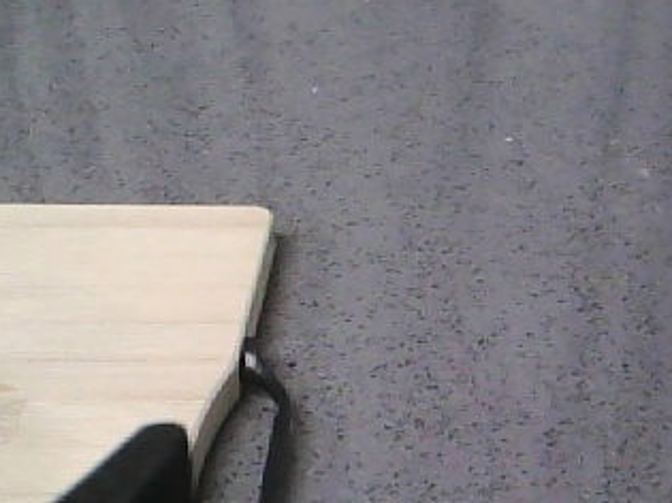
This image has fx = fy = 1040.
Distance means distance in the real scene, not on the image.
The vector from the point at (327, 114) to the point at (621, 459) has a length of two hundred seventy-six millimetres.
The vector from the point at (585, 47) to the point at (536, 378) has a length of two hundred ninety-four millimetres.
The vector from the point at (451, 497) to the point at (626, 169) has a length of two hundred twenty-four millimetres.
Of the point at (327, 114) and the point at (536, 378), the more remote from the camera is the point at (327, 114).
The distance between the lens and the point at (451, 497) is three hundred forty-nine millimetres.
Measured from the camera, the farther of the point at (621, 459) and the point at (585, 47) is the point at (585, 47).
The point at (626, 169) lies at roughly five hundred five millimetres from the camera.
